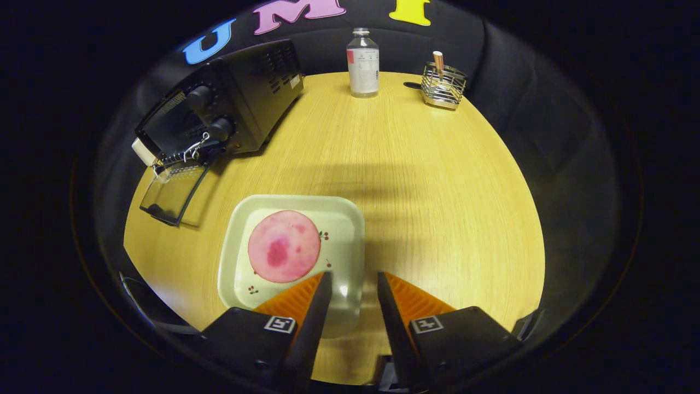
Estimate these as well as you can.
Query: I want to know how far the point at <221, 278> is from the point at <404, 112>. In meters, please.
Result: 0.395
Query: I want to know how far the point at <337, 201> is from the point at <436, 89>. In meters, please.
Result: 0.335
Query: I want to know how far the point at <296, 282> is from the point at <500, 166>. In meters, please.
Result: 0.325
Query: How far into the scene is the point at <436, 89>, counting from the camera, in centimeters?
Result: 26.5
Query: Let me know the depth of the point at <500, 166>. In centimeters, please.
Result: 20.3
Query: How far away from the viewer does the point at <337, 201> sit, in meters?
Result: 0.180
